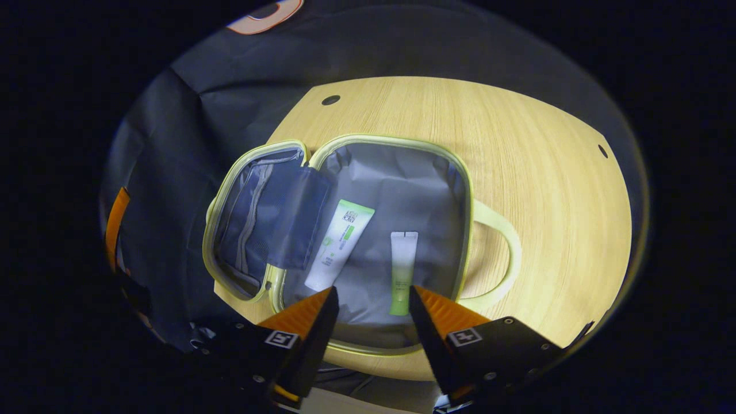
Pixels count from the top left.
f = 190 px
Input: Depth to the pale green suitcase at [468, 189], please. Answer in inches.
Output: The pale green suitcase at [468, 189] sits about 7.4in away.
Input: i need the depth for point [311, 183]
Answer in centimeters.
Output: 25.0cm or so.
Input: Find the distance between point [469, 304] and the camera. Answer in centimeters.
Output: About 15.2cm from the camera.
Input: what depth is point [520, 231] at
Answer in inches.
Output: That's 8.7in.
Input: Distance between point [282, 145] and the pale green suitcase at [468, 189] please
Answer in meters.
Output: Around 0.309m.
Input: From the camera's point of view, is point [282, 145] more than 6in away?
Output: yes
